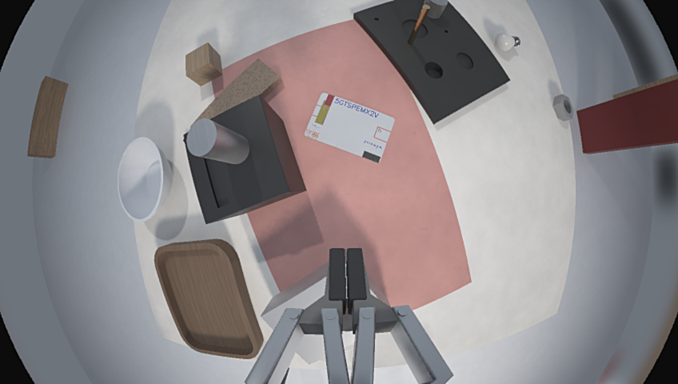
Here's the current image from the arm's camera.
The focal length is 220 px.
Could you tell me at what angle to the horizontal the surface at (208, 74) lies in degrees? 90
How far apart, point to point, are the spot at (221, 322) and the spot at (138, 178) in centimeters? 23.2
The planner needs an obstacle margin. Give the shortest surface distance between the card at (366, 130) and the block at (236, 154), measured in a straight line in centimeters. 1.7
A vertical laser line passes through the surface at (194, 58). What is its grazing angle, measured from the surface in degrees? 90
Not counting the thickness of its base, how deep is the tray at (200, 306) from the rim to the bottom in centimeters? 1.5
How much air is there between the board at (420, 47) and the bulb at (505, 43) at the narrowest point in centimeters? 2.5
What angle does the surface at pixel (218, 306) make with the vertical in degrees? 90
